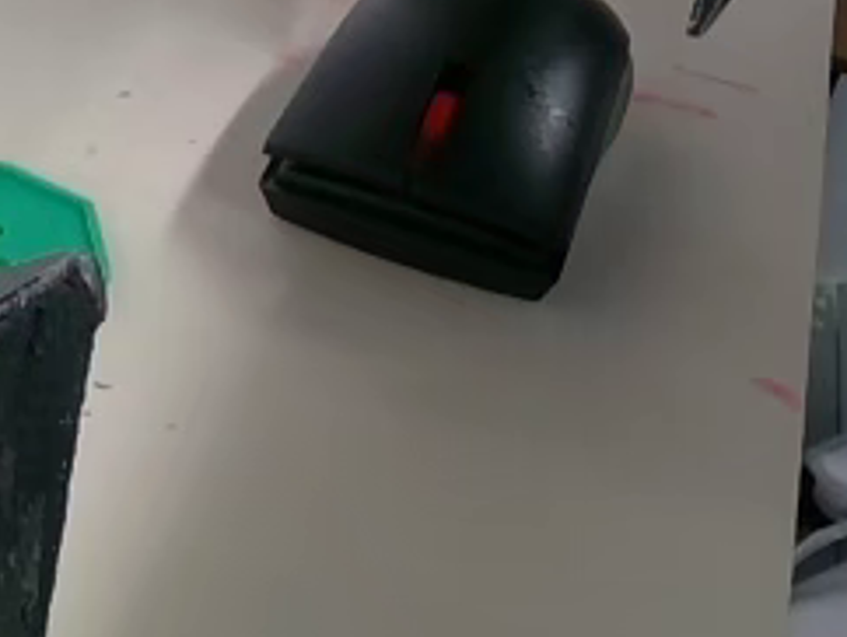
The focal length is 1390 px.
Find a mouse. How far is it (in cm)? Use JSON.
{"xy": [442, 138], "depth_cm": 25.0}
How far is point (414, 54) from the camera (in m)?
0.27
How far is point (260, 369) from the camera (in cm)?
22.0
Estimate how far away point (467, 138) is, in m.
0.25
